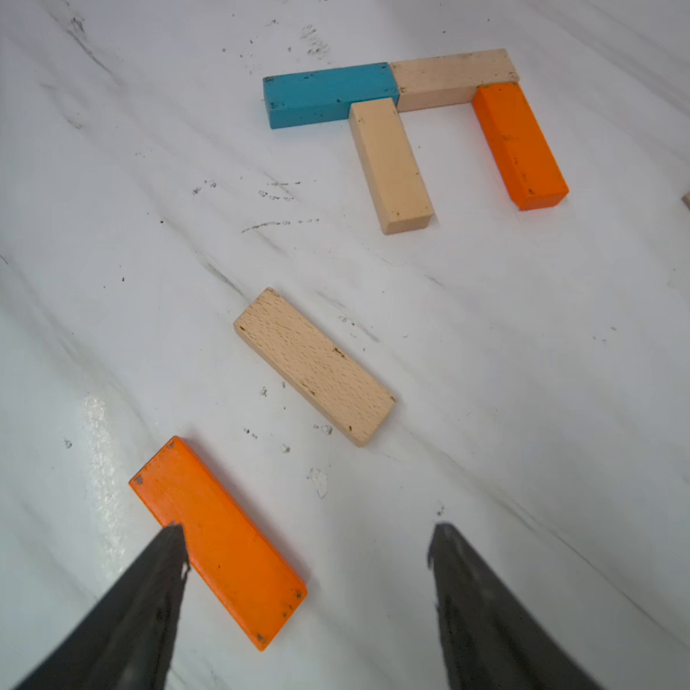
[request] If I'm looking through this camera, how far away is the orange block at (251, 578)?
[reply] ~16.7 cm.
[request] Which direction and how far sideways to align the fingertips with the orange block at (251, 578)?
[reply] 2.4 cm to the left.
[request] Robot, how far are your fingertips from the plain wood block at (278, 332)?
[reply] ~12.0 cm.
[request] In the tool frame, what's the up-or-down component of the offset to the teal block at (305, 96) from the tool axis?
[reply] 10.3 cm up.
[request] Using the camera on my hand, how far up or down is the orange block at (251, 578) from where I point?
[reply] 7.6 cm down.
[request] sideways offset the teal block at (305, 96) vs gripper
[reply] 0.3 cm to the left.
